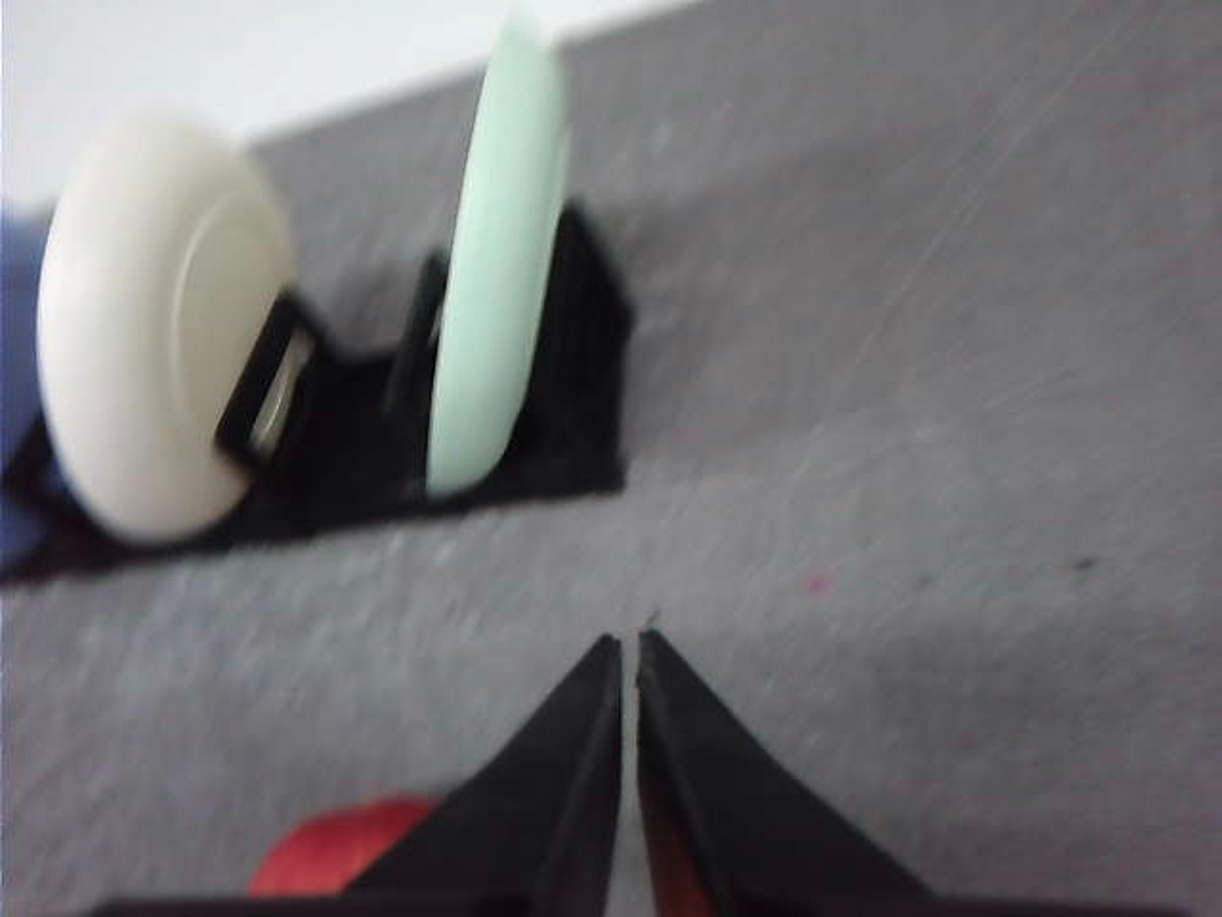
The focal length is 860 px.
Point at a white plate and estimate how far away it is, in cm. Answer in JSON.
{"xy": [167, 266], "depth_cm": 33.6}
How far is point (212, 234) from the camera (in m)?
0.37
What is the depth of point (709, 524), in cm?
35.8
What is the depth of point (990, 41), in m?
0.49
